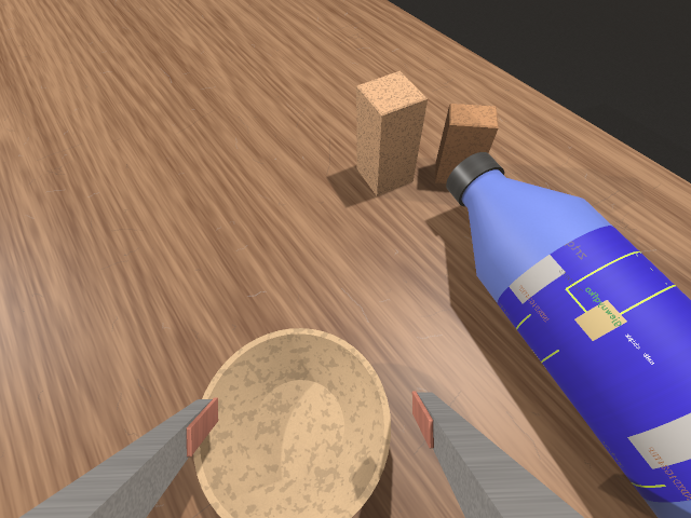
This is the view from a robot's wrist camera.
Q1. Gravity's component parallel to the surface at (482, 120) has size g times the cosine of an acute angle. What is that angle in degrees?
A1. approx. 88°

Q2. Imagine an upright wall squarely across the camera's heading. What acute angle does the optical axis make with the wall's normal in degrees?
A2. approx. 59°

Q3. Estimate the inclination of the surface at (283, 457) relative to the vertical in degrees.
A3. approx. 90°

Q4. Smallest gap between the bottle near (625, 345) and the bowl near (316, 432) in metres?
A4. approx. 0.070 m

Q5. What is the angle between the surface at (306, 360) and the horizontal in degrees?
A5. approx. 45°

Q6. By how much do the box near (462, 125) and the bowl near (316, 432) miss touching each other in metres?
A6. approx. 0.134 m

